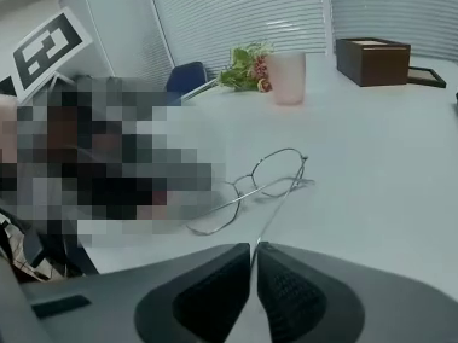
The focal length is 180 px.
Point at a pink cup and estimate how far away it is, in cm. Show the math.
Pixel: (285, 68)
Edge pixels: (285, 54), (285, 104)
Size in the image = 104 − 54 = 50 px
True size ≈ 9.2 cm
Depth = focal length × true size ÷ size in the image = 180 × 9.2 ÷ 50 = 33.1 cm
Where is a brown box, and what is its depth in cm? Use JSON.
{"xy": [371, 60], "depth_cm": 33.8}
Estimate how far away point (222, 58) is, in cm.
105.2
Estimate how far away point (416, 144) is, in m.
0.192
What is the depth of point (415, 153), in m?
0.180
